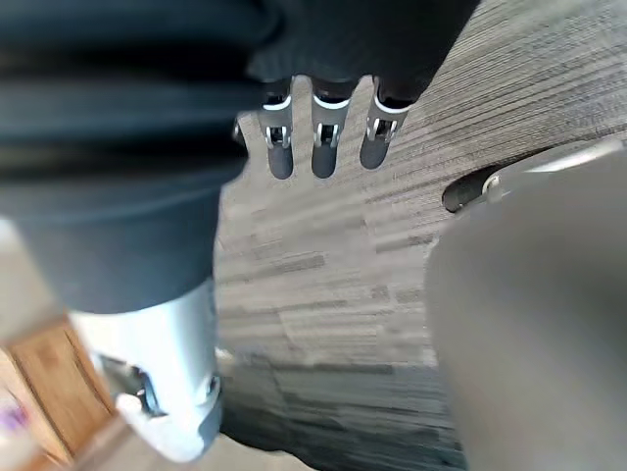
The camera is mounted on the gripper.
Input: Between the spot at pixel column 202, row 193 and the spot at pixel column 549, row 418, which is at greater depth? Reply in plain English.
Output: Looking at the spot at pixel column 202, row 193 and the spot at pixel column 549, row 418, the one further back is the spot at pixel column 549, row 418.
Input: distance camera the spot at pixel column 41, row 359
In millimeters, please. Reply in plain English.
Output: The distance between the lens and the spot at pixel column 41, row 359 is 927 millimetres.
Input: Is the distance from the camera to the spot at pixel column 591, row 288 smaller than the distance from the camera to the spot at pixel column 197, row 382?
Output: No.
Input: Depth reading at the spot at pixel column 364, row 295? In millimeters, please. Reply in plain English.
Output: Looking through the camera, the spot at pixel column 364, row 295 is about 698 millimetres away.
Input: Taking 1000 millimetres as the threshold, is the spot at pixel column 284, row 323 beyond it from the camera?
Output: No.
